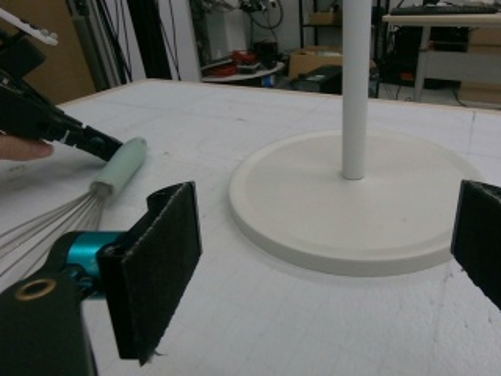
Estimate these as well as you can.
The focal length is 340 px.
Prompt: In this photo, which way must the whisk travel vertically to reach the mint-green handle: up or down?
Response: up

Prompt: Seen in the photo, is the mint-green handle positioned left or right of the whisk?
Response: right

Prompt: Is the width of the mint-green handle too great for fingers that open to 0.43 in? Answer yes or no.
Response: yes

